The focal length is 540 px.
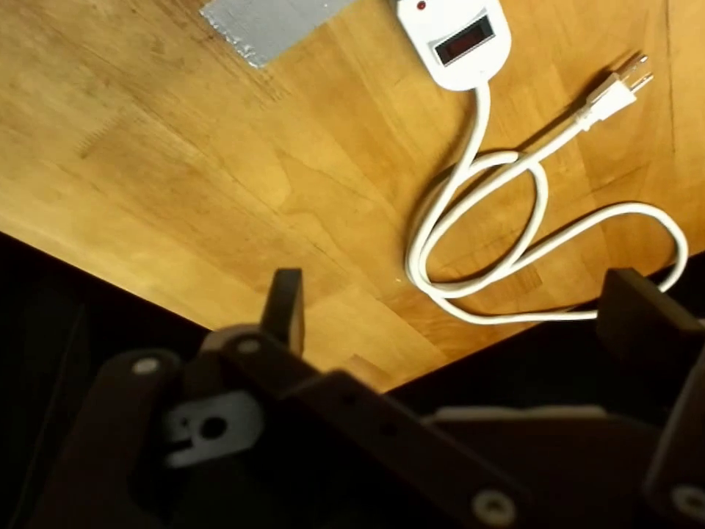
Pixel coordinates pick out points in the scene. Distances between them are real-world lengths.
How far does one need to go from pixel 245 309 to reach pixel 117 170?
19.6cm

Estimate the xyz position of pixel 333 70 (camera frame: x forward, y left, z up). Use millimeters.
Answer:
(338, 12, 121)

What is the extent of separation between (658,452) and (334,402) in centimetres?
4.8

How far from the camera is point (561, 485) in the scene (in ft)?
0.26

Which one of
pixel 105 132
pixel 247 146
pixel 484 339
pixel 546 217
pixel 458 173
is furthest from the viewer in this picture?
pixel 484 339

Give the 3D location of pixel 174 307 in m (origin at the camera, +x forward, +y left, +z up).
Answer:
(0.487, 0.160, -0.039)

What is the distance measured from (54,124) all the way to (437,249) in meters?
0.32

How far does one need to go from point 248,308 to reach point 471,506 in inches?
18.24

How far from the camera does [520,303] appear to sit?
0.63 meters

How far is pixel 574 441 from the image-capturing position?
0.09 metres

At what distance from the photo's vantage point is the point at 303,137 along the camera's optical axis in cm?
37.3

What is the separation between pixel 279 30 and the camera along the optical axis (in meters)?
0.31

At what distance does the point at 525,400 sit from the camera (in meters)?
0.68

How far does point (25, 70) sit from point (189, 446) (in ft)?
0.89

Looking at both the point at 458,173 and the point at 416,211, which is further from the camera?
the point at 416,211

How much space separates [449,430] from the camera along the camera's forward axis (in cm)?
8.9

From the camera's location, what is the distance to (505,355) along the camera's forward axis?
70.9 centimetres

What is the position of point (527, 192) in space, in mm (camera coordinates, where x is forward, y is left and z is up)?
(472, -154, 63)

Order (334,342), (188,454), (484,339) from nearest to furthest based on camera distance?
1. (188,454)
2. (334,342)
3. (484,339)

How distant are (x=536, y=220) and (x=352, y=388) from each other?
445mm

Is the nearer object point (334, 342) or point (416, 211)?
point (416, 211)

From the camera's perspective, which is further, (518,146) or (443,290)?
(443,290)

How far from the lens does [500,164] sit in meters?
0.42
